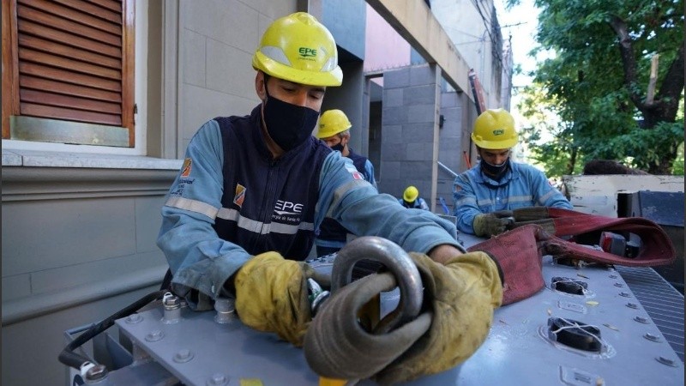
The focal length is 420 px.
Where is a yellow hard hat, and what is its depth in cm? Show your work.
Location: (299, 51)
Endpoints: (262, 38), (342, 71)
Size in pixels = √((342 − 262)² + (71 − 38)²) = 87 px
Physical size ≈ 21.6 cm
Distance = focal length × physical size / size in pixels = 420 × 21.6 / 87 = 104.3 cm
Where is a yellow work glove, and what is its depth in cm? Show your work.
Location: (274, 296)
Endpoints: (255, 256), (300, 346)
Size in pixels = √((300 − 255)² + (346 − 256)²) = 101 px
Physical size ≈ 15.7 cm
Distance = focal length × physical size / size in pixels = 420 × 15.7 / 101 = 65.3 cm
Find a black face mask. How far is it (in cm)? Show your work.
Location: (288, 122)
Endpoints: (263, 102), (309, 136)
Size in pixels = √((309 − 263)² + (136 − 102)²) = 57 px
Physical size ≈ 14.6 cm
Distance = focal length × physical size / size in pixels = 420 × 14.6 / 57 = 107.6 cm
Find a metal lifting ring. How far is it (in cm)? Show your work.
Location: (390, 262)
Endpoints: (342, 248), (423, 296)
Size in pixels = √((423 − 342)² + (296 − 248)²) = 94 px
Physical size ≈ 11.3 cm
Distance = focal length × physical size / size in pixels = 420 × 11.3 / 94 = 50.5 cm
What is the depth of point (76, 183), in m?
1.262
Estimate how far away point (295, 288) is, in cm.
64.9
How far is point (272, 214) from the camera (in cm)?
109.0
